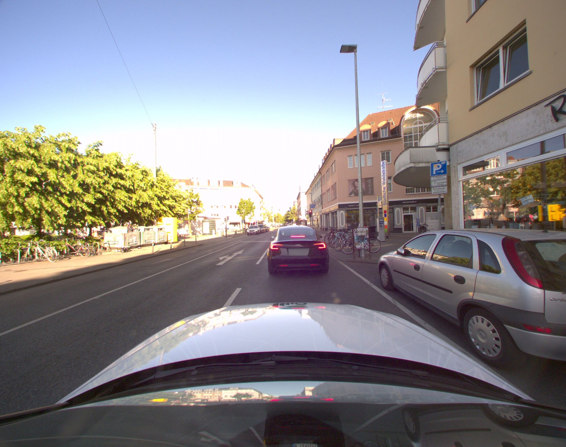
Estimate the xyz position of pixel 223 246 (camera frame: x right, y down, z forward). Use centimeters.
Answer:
(-472, 180, 1563)

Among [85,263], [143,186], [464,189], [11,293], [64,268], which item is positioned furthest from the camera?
[143,186]

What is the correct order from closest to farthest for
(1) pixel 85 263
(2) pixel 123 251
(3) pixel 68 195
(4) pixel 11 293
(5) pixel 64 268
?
(4) pixel 11 293 < (5) pixel 64 268 < (1) pixel 85 263 < (3) pixel 68 195 < (2) pixel 123 251

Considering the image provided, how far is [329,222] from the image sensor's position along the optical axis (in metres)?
35.1

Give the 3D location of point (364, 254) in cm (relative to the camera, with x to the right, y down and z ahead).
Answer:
(340, 142, 934)

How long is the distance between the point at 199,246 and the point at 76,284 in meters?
11.4

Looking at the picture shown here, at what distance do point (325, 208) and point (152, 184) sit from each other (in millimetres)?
26232

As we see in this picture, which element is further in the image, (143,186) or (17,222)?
(143,186)

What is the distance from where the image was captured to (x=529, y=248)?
7.21 feet

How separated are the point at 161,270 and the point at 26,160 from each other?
31.0 feet

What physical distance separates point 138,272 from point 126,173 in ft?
36.5

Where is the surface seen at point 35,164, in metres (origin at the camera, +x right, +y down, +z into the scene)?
(-11.81, -2.67, 9.96)

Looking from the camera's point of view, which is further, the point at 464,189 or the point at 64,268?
the point at 64,268

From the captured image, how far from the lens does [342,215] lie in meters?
27.0

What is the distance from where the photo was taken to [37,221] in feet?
35.9

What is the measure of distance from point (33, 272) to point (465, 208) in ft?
54.4

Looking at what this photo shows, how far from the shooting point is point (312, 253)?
232 inches

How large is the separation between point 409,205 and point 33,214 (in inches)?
1179

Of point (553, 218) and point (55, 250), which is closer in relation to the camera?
point (553, 218)

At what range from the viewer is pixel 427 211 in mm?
23965

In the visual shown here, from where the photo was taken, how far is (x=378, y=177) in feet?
84.2

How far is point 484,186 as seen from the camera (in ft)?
26.9

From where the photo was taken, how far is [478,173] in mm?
7312
